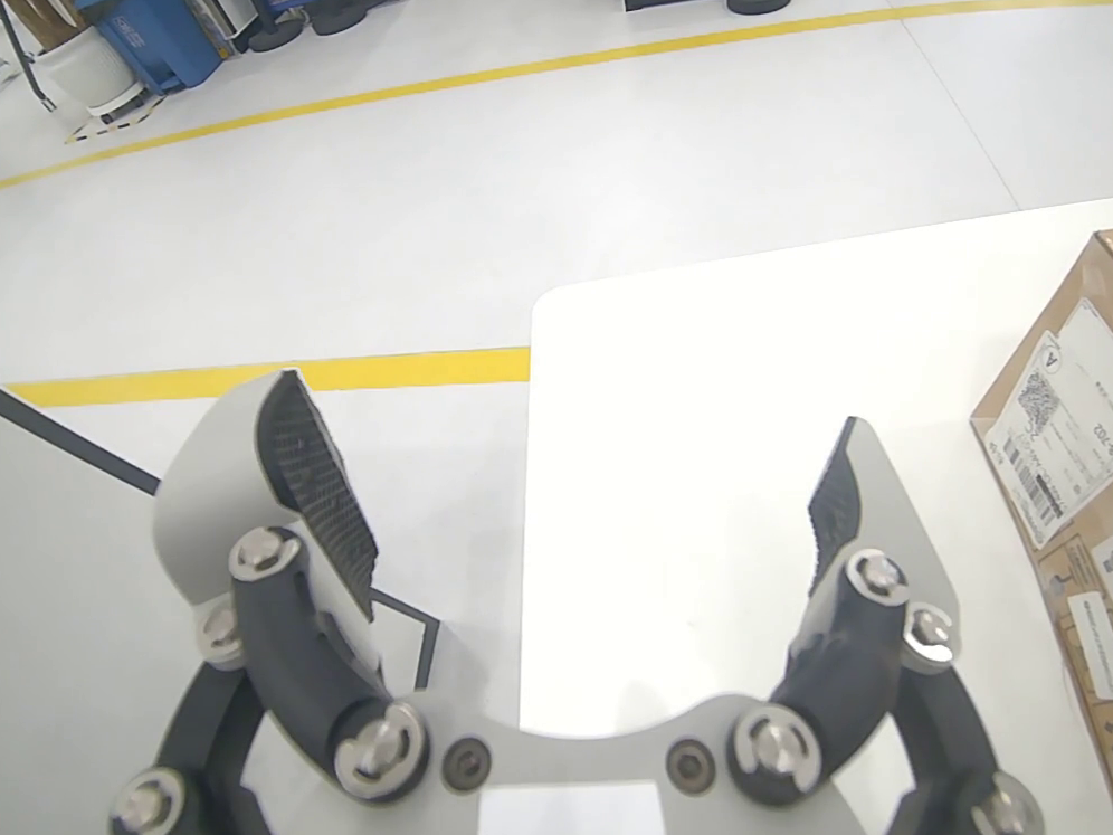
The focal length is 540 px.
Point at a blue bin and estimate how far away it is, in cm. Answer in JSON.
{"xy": [138, 9], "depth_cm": 222.2}
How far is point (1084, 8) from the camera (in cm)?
170.1
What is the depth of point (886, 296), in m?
0.433
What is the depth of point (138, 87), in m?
2.478
